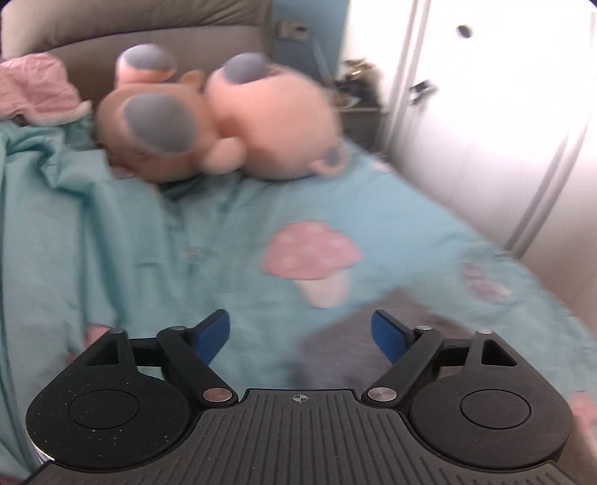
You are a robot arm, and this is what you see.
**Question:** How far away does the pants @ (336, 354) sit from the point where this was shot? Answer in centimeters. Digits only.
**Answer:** 25.8

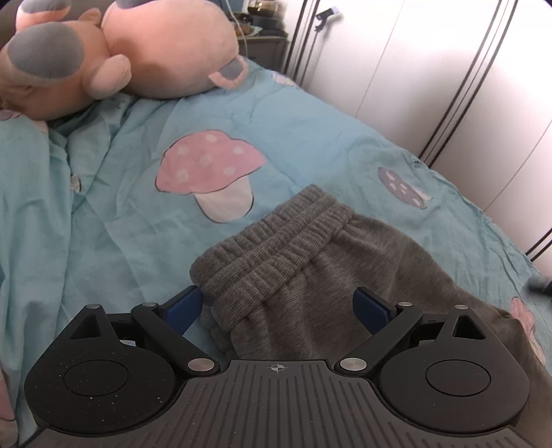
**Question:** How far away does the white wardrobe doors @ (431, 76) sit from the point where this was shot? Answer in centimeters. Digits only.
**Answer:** 84.3

